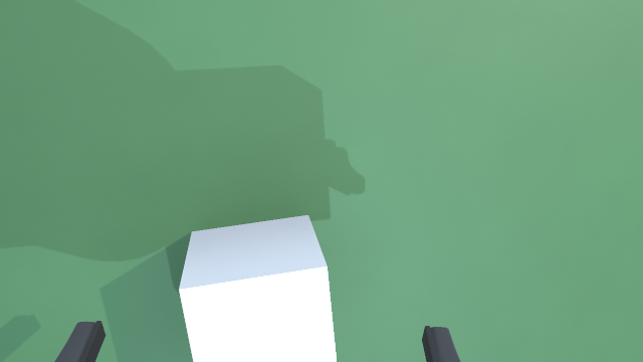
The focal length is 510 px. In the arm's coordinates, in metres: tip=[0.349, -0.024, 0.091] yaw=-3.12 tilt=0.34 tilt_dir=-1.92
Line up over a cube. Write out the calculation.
Cube: pixel (258, 294)
Where the gripper would land: (264, 319)
Gap right in the picture ≈ -0.001 m
Gap up in the picture ≈ 0.008 m
Picture right, in the arm's axes = (cos(yaw), sin(yaw)) = (cos(-3.12), sin(-3.12)) = (-1.000, -0.022)
Picture up, in the arm's axes = (-sin(yaw), cos(yaw)) = (0.022, -1.000)
Move = gap right · picture right + gap up · picture up = -0.001 · (-1.000, -0.022) + 0.008 · (0.022, -1.000) = (0.001, -0.008) m
Goal = tip + move = (0.349, -0.024) + (0.001, -0.008) = (0.350, -0.032) m
Distance to move = √(0.001² + (-0.008)²) = 0.008 m
Lined up to begin with (within 0.02 m)? 0.008 < 0.02, so yes
